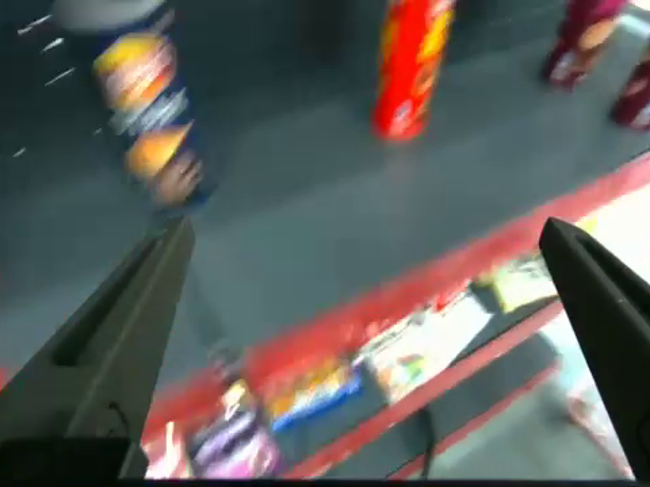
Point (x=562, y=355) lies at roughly one thousand three hundred forty-two millimetres from the camera.
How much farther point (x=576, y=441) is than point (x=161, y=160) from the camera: seven hundred ninety-three millimetres.
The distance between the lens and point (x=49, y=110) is four hundred sixty-nine millimetres.
